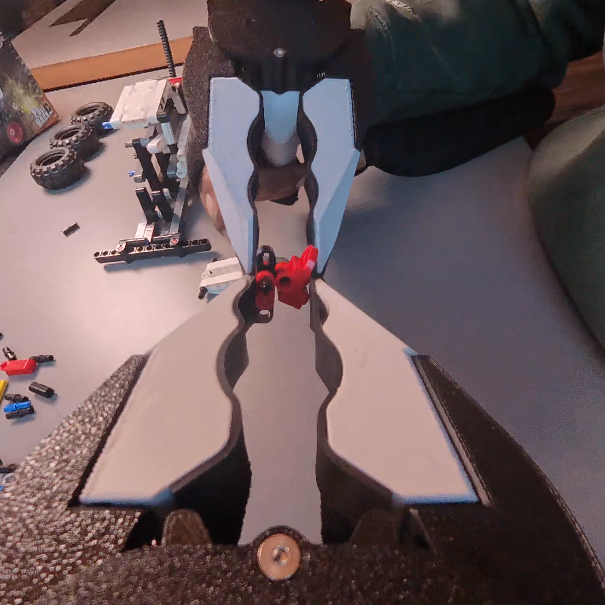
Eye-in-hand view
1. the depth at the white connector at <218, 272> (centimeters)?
28
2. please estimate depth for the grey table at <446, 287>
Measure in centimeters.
25
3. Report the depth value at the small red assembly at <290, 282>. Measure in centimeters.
15
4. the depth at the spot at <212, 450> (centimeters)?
7
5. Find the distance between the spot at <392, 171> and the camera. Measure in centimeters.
34
